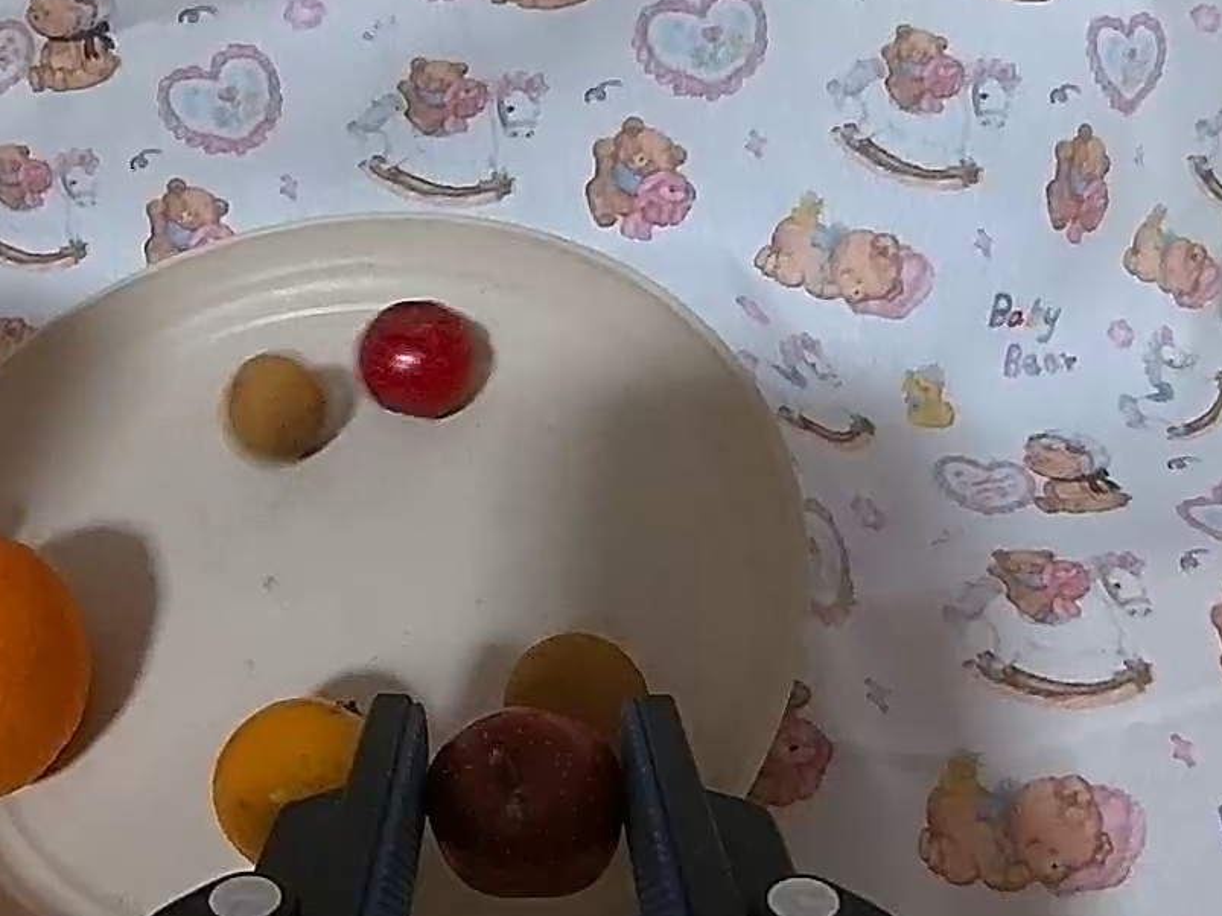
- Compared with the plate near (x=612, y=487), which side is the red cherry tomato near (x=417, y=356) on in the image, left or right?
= left
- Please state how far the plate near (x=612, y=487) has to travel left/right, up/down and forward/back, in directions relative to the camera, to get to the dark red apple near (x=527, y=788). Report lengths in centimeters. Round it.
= left by 2; down by 3; back by 8
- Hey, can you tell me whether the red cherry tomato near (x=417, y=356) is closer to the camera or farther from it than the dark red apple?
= farther
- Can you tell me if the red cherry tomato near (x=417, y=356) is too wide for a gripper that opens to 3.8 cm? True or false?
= false
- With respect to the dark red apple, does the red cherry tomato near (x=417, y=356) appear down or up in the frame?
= up
